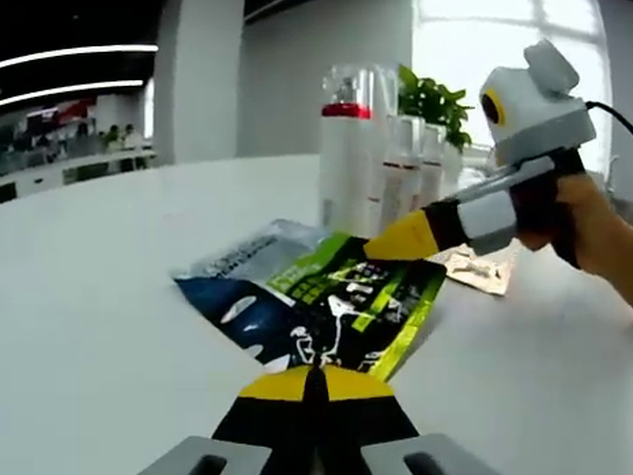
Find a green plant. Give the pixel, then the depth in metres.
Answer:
(432, 102), 0.795 metres

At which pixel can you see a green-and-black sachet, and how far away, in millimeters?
(353, 300), 165 millimeters

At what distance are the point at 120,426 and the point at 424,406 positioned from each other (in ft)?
0.423

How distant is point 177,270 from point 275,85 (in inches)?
133.48

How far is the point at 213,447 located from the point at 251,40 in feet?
13.749

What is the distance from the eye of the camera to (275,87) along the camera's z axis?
120.24 inches

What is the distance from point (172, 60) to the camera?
2.039m

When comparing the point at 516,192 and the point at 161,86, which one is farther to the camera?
the point at 161,86

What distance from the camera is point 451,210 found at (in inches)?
5.97

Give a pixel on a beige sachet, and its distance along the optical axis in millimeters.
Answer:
(475,271), 225 millimeters

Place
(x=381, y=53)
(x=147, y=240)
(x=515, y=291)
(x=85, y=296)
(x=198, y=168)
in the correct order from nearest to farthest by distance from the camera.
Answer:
(x=85, y=296) → (x=515, y=291) → (x=147, y=240) → (x=198, y=168) → (x=381, y=53)

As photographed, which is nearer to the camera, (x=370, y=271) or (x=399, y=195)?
(x=370, y=271)

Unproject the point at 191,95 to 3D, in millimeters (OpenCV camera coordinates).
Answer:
(-1134, -1289, 2224)

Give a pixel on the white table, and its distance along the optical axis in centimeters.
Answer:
[64,300], 14.6 centimeters

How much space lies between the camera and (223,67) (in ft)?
7.735

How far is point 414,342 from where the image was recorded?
5.77 inches

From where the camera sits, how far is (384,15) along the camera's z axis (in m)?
2.022

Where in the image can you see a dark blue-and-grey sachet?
[230,276]

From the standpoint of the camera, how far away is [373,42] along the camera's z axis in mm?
2179

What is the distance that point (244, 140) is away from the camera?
361.0 centimetres

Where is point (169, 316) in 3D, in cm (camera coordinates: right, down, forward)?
(-8.8, 4.8, 15.3)

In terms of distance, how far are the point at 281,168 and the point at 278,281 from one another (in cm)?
64.8
